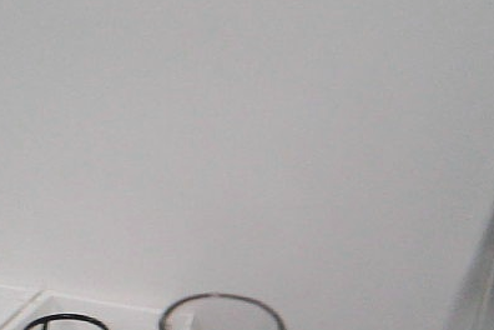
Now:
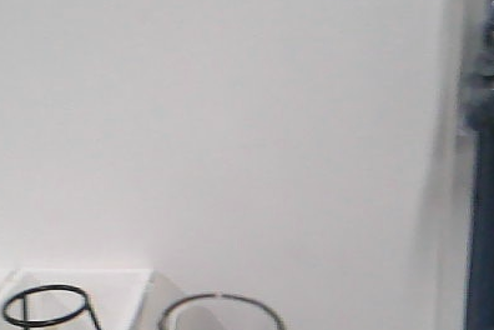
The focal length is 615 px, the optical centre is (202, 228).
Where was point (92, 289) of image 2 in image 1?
[114, 325]
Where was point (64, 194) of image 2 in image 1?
[101, 222]
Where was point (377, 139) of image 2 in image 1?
[425, 218]
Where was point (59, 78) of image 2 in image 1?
[116, 108]
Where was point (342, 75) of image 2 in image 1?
[400, 149]
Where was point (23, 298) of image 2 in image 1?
[44, 323]
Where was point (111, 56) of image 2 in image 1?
[172, 96]
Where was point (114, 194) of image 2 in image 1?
[151, 230]
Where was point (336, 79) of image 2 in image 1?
[393, 152]
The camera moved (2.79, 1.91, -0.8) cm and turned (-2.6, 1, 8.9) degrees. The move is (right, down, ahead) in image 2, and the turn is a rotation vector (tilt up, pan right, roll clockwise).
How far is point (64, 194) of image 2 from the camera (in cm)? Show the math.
In image 1: (101, 222)
Lens distortion: small
Without the rotation = (101, 222) rotated by (2.6, -1, -8.9) degrees = (88, 211)
Shift in x = 88 - 64 = 24 px
Pixels from centre = 88 - 202 = -114 px
Depth = (focal length × move right - pixels from centre × move ahead) / shift = (615 × 2.79 - (-114) × (-0.8)) / 24 = (1715.85 - 91.2) / 24 = 1624.65 / 24 = 67.7 cm
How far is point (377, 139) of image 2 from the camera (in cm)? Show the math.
In image 1: (425, 218)
Lens distortion: small
Without the rotation = (425, 218) rotated by (2.6, -1, -8.9) degrees = (407, 157)
Shift in x = 407 - 377 = 30 px
Pixels from centre = 407 - 202 = 205 px
Depth = (focal length × move right - pixels from centre × move ahead) / shift = (615 × 2.79 - 205 × (-0.8)) / 30 = (1715.85 - (-164)) / 30 = 1879.85 / 30 = 62.7 cm
